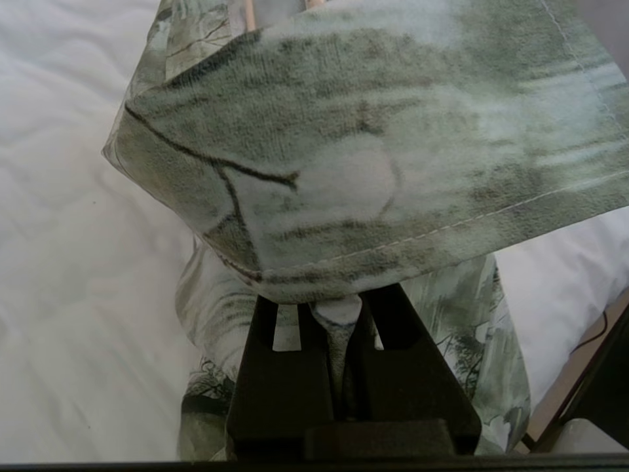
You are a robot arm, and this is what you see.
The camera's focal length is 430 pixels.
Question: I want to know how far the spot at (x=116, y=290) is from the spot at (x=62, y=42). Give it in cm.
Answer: I get 20.7 centimetres.

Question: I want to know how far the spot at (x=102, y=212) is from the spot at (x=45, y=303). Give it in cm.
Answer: I get 7.3 centimetres.

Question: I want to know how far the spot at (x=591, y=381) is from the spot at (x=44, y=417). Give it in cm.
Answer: I get 50.2 centimetres.

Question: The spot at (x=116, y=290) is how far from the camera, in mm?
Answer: The depth is 285 millimetres.

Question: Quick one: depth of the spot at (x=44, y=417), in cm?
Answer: I'd estimate 25.0 centimetres.

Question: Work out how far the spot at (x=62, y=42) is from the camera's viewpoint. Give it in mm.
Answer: Somewhere near 326 millimetres.

